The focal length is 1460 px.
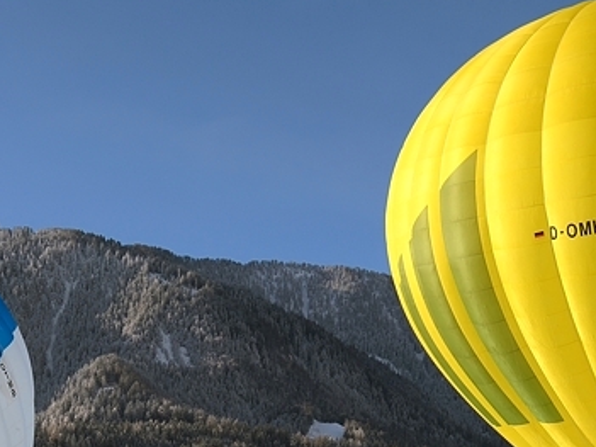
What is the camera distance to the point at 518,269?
27.3 meters

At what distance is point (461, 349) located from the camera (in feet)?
96.2

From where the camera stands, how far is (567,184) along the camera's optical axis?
26754mm

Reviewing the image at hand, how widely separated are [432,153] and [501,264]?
2907mm

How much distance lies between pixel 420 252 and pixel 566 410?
13.7 feet

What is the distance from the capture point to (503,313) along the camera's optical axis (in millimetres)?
28014

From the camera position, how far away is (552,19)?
29382mm

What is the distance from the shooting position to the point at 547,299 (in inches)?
1069

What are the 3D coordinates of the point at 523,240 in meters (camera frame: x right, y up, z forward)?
(4.11, -0.33, 27.19)

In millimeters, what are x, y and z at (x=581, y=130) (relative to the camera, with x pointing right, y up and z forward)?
(5060, 1658, 26861)

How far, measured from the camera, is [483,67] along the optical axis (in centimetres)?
2956

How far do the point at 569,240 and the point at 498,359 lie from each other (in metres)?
3.15

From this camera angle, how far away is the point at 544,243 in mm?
27008

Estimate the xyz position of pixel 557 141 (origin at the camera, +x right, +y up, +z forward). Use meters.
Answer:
(4.68, 1.46, 27.08)

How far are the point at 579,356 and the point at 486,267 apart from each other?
7.85ft

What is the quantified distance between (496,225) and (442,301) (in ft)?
7.46

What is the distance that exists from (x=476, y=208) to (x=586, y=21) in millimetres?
4089

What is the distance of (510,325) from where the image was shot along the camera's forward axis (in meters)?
28.0
